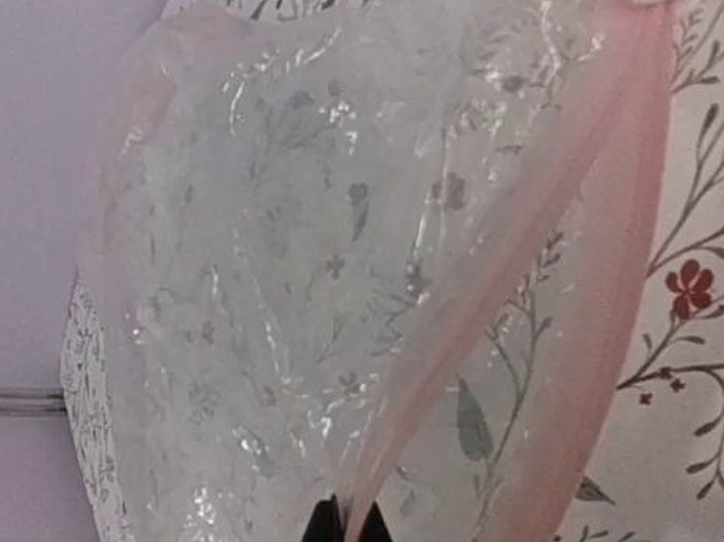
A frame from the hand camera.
(1) What's the spatial distance between pixel (25,267) and pixel (541,57) in m?
Solution: 0.631 m.
(2) From the camera, how far is pixel (292,238) in m?
Solution: 0.273 m.
(3) How far back is pixel (25,267) relative to pixel (528,268), as seen by the camera in m?
Solution: 0.401 m.
(4) If you stretched a string from pixel (292,238) straight to pixel (528,268), how long would it be in m?
Solution: 0.137 m.
